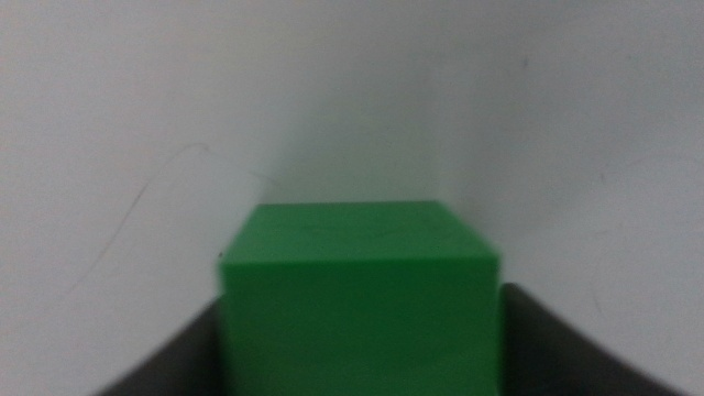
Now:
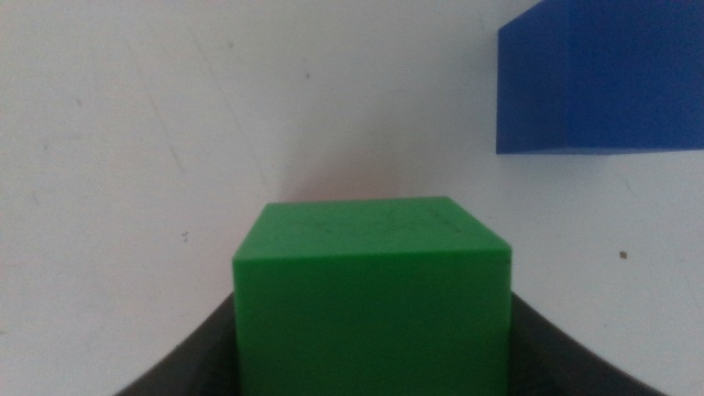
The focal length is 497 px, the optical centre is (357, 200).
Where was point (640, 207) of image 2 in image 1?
out of view
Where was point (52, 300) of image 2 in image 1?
out of view
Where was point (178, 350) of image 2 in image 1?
on the gripper
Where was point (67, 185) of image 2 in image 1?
out of view
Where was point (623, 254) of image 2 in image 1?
out of view
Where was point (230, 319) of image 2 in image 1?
on the gripper
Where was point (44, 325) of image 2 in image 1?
out of view
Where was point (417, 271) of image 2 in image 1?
moved
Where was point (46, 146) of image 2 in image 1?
out of view
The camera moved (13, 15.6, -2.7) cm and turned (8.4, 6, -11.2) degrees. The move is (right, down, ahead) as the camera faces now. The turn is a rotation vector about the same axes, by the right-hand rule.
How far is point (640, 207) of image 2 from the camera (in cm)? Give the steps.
In image 1: out of view, so can't triangulate
Depth ≈ 20.6 cm
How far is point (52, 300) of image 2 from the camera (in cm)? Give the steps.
In image 1: out of view, so can't triangulate
Depth ≈ 18.0 cm
